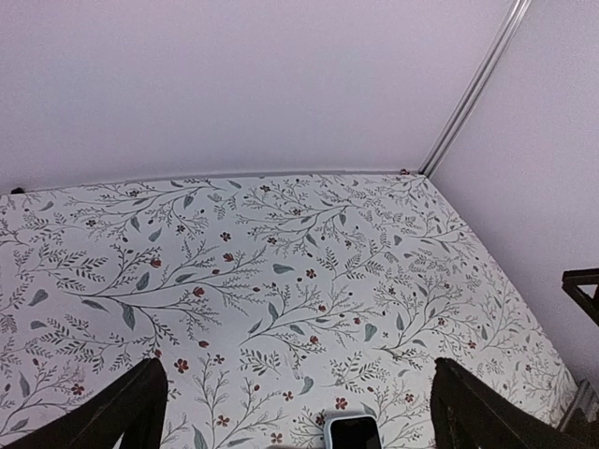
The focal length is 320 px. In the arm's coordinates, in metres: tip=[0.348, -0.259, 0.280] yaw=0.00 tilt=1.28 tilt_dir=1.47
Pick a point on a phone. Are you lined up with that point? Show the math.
Phone: pixel (346, 432)
Going straight down, the gripper lands: below the image
Gap right in the image ≈ 0.141 m
Gap up in the image ≈ 0.026 m
Image right, in the arm's axes = (cos(yaw), sin(yaw)) = (cos(0.00), sin(0.00)) = (1.000, 0.000)
Image up, in the arm's axes = (-sin(yaw), cos(yaw)) = (0.000, 1.000)
Move = gap right * image right + gap up * image up = 0.141 * (1.000, 0.000) + 0.026 * (0.000, 1.000) = (0.141, 0.026) m
New position = tip + move = (0.348, -0.259) + (0.141, 0.026) = (0.489, -0.233) m
Length of the move = sqrt(0.141^2 + 0.026^2) = 0.143 m
Lined up (within 0.02 m)? 0.143 >= 0.02, so no
